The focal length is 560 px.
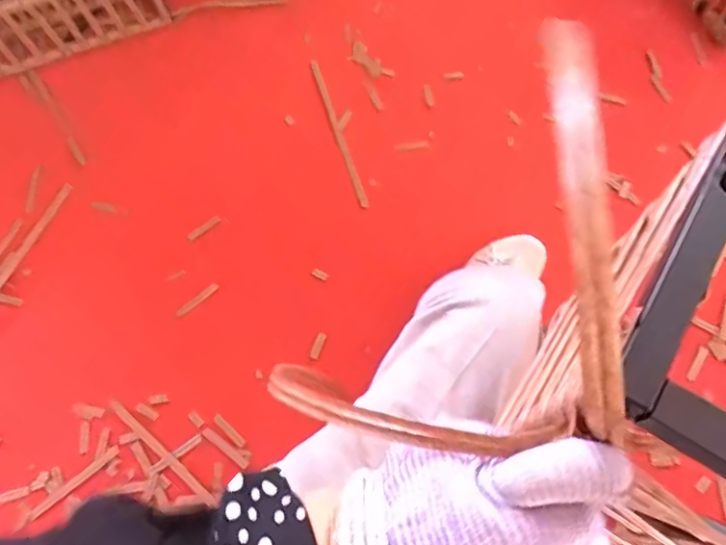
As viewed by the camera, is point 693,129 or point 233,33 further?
point 233,33

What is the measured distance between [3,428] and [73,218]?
0.331 meters

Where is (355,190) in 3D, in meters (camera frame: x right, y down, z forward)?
(-0.012, -0.134, 0.914)

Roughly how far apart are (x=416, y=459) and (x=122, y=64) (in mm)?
1013

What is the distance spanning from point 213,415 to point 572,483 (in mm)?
661

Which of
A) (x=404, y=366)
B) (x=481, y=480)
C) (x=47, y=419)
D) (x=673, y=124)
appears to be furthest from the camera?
(x=673, y=124)

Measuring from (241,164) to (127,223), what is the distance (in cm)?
20.7

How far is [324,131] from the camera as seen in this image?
0.956 metres

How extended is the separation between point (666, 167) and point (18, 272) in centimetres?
104.9

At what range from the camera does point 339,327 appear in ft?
2.867

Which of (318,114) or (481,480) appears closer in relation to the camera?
(481,480)

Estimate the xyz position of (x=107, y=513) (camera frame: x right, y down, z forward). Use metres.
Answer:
(-0.110, 0.104, 0.241)

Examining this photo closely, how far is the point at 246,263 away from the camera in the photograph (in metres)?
0.860

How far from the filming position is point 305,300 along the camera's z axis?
866 millimetres

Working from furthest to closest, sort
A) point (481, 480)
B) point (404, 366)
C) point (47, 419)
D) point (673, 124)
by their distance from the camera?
point (673, 124) > point (47, 419) > point (404, 366) > point (481, 480)

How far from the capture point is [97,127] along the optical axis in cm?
101.0

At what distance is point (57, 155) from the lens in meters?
0.946

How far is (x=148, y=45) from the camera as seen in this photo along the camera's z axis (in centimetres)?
102.6

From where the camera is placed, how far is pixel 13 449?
79.4 centimetres

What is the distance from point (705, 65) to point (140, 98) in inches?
39.27

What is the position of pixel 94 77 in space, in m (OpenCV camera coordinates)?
(-0.473, -0.344, 0.989)

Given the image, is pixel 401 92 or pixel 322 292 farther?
pixel 401 92

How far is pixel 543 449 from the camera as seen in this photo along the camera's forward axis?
0.673ft
